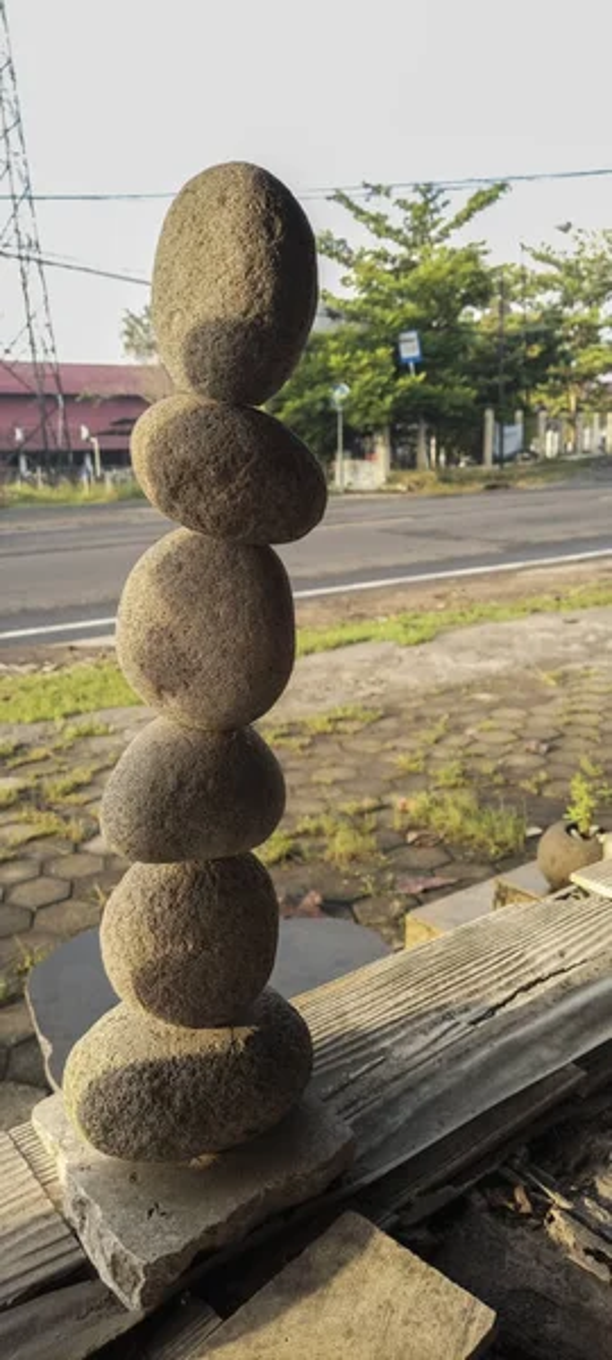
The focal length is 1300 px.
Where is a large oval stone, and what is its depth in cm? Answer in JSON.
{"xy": [184, 1082], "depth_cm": 80.3}
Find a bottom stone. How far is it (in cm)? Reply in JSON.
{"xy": [187, 1197], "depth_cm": 78.2}
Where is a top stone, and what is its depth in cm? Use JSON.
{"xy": [234, 284], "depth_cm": 73.6}
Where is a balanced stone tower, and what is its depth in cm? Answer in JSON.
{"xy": [207, 694], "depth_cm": 77.6}
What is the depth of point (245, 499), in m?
0.745
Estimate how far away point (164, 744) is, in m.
0.801
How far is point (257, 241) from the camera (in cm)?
73.2
